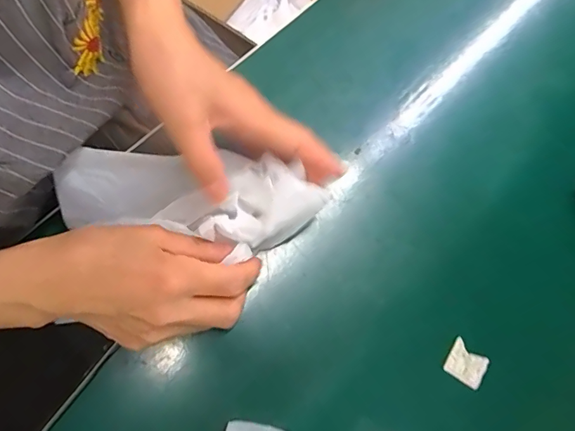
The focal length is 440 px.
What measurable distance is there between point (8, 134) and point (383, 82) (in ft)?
0.945

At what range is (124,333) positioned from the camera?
0.267m

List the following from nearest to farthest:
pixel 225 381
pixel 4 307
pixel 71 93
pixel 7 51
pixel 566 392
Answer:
pixel 7 51
pixel 4 307
pixel 71 93
pixel 566 392
pixel 225 381

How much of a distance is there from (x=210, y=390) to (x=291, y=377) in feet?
0.404

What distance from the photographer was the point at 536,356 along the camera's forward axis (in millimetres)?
565

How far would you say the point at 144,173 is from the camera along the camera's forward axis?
290mm

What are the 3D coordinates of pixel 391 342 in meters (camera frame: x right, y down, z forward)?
(0.162, 0.198, 0.680)

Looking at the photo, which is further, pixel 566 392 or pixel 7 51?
pixel 566 392

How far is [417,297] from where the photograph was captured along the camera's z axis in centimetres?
69.3

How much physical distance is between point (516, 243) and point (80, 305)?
0.564 meters

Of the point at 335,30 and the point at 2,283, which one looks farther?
the point at 335,30

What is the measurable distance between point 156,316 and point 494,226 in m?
0.536

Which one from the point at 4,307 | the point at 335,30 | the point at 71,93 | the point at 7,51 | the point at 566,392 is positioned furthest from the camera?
the point at 566,392

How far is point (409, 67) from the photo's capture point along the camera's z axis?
1.286 feet

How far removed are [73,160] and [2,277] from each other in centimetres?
8.3

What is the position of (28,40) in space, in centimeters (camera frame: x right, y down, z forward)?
(-13.5, -9.1, 22.7)

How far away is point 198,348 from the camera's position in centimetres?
69.3

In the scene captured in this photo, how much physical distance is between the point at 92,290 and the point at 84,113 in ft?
0.365

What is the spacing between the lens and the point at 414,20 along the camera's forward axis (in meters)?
0.411

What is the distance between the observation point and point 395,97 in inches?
15.11

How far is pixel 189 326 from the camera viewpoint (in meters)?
0.270

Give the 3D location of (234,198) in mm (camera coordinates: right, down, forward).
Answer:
(-37, -12, 299)

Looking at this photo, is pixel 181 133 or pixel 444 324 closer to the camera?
pixel 181 133
